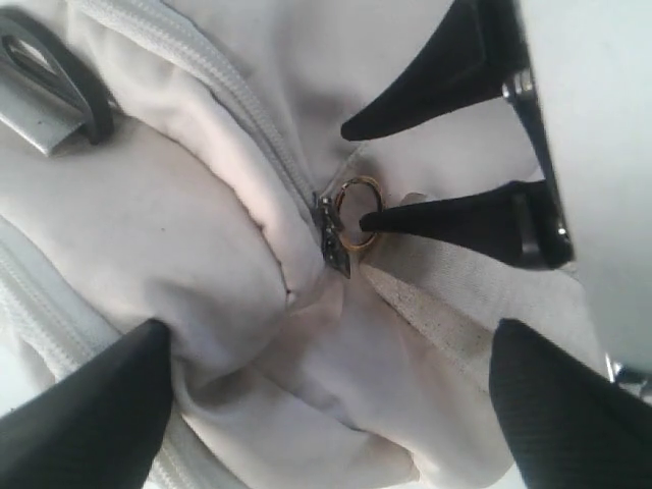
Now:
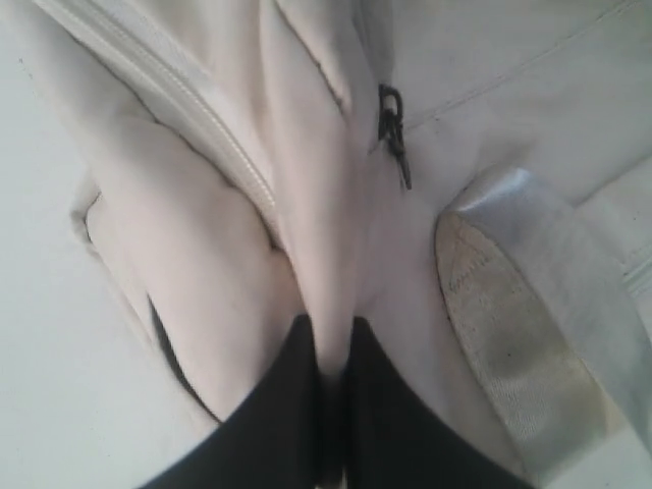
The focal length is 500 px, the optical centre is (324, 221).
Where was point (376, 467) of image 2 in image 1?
on the gripper
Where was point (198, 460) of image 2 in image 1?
on the gripper
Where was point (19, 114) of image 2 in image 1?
out of view
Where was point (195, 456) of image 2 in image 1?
on the gripper
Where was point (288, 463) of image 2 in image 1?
on the gripper
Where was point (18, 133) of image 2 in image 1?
out of view
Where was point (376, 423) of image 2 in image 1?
on the gripper
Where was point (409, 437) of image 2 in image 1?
on the gripper
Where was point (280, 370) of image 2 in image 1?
on the gripper
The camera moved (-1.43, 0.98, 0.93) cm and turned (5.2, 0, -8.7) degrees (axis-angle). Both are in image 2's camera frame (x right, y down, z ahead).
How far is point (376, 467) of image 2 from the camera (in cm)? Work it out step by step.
In image 1: it moves with the camera, so can't triangulate
Estimated depth ≈ 6.3 cm
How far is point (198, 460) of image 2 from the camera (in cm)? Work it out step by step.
In image 1: it moves with the camera, so can't triangulate
Estimated depth ≈ 6.6 cm
